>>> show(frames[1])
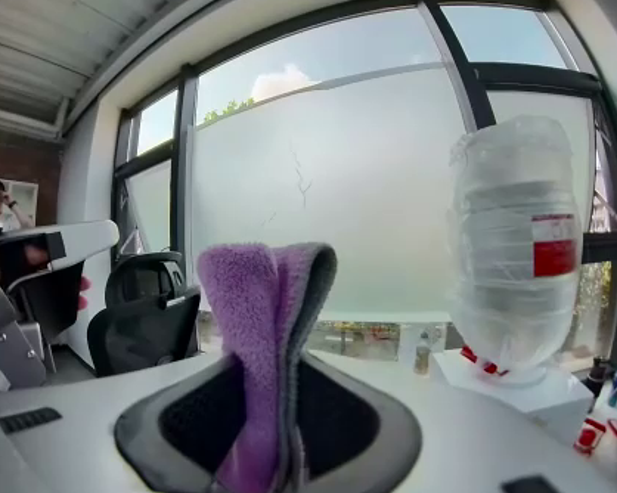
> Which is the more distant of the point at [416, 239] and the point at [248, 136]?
point at [248, 136]
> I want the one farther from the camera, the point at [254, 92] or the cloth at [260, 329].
point at [254, 92]
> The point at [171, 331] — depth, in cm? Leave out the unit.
69.5
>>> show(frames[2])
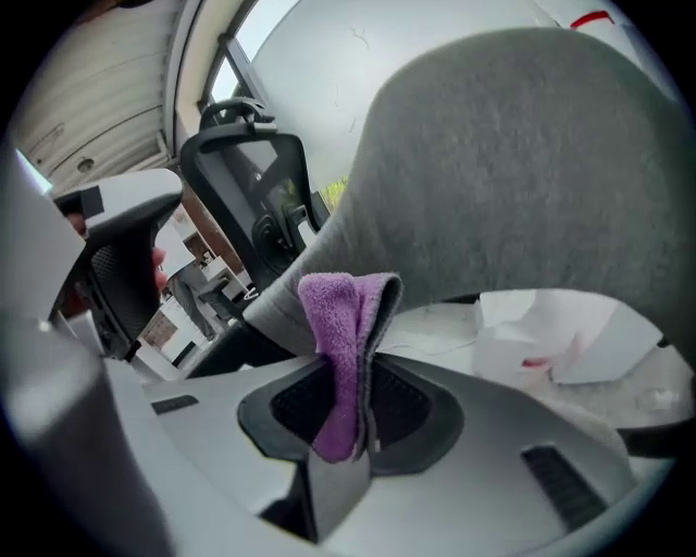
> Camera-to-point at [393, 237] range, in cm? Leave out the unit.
15.9
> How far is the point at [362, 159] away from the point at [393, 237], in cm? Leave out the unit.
8.3
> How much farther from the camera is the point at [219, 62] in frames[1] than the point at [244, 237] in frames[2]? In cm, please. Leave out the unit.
81.6
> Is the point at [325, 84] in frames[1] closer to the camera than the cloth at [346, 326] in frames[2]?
No.
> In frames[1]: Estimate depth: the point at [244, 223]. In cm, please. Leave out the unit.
120.1
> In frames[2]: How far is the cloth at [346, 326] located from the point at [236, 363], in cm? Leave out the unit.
13.6
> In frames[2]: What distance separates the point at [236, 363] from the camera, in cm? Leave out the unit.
13.6
